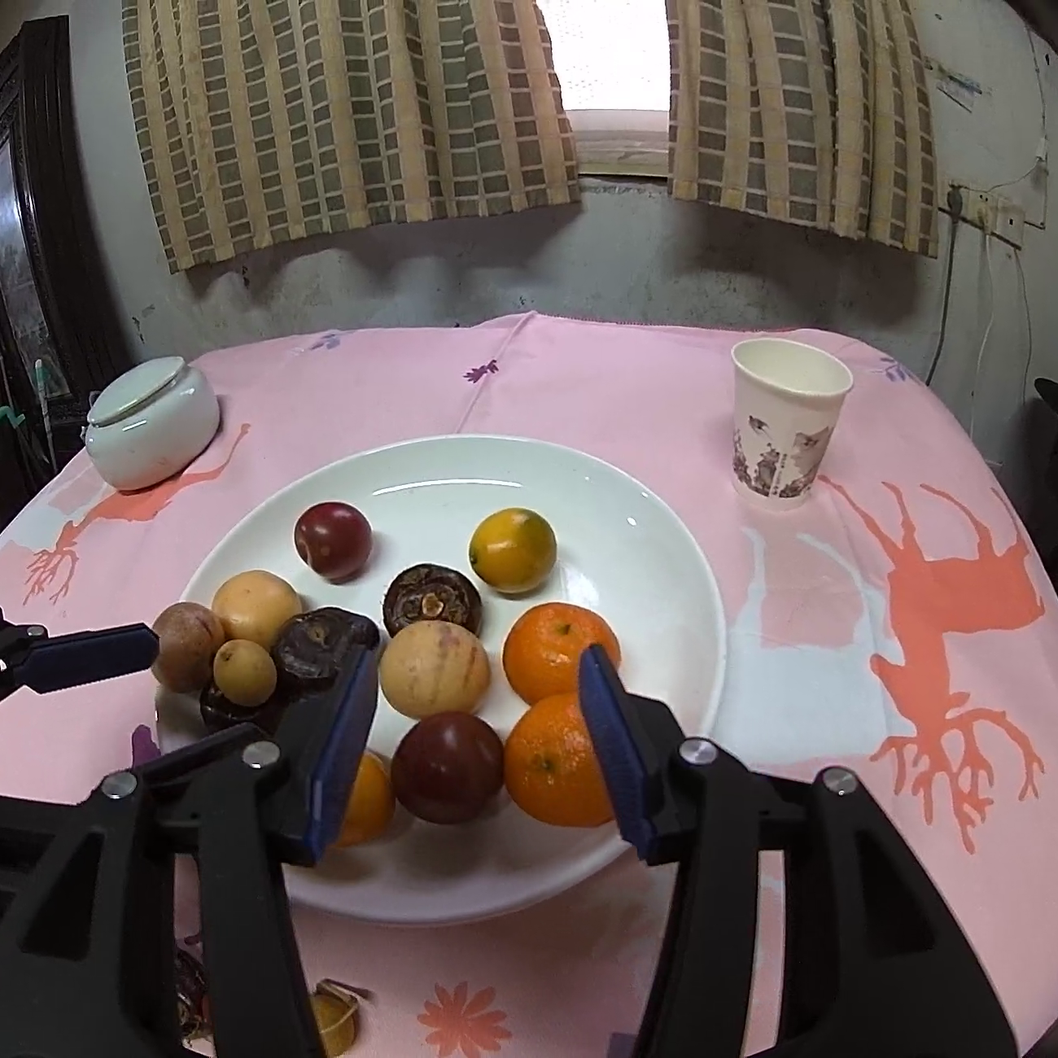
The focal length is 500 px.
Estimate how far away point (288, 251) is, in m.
0.906
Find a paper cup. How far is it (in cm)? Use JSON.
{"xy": [792, 398], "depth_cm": 20.5}
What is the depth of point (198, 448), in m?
0.392
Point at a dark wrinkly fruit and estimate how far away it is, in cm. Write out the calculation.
Position in the image: (426, 592)
Endpoints: (384, 600), (480, 599)
Apparent size = sqrt((480 - 384)^2 + (600 - 599)^2) = 96 px
Real size ≈ 4.3 cm
Depth = focal length * real size / apparent size = 500 * 4.3 / 96 = 22.4 cm
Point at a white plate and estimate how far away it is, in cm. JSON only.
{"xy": [629, 560], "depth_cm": 23.5}
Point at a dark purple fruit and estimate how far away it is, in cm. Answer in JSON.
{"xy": [448, 766], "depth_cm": 14.5}
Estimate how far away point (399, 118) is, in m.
0.541
